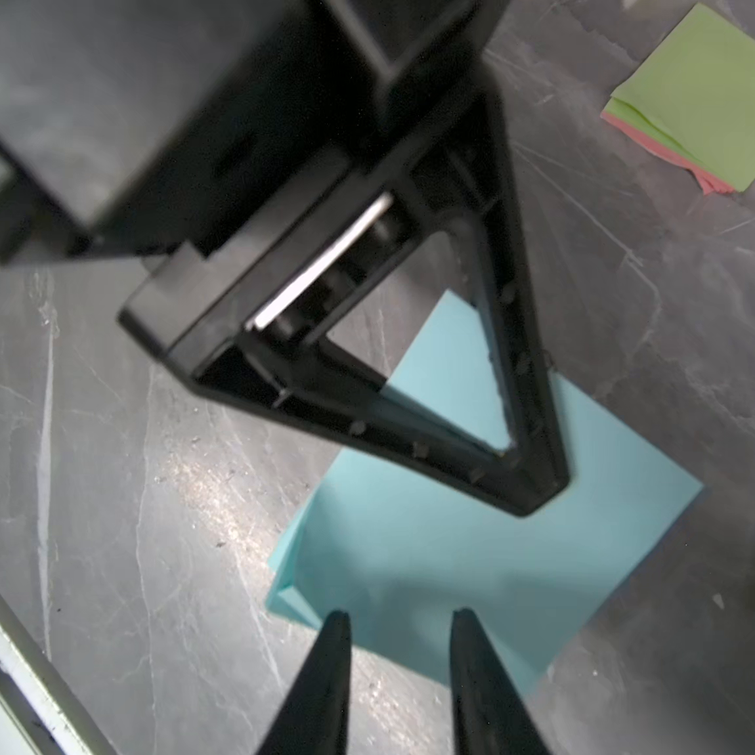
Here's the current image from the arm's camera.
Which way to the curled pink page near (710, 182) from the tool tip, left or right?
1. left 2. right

2.

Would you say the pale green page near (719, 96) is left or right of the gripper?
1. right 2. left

1.

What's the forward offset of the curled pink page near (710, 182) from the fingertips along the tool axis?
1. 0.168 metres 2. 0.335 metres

1.

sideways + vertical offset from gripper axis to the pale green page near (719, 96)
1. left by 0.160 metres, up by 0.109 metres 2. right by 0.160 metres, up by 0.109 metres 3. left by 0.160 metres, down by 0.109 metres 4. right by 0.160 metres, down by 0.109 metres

2.

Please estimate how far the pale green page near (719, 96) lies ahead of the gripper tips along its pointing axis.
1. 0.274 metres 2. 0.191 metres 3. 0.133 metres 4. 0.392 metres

2.

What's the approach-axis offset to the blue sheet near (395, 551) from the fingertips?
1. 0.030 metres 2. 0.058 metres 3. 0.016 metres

3.

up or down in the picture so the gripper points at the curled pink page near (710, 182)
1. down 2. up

2.

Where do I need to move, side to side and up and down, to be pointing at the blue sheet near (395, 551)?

right by 0.001 metres, up by 0.007 metres

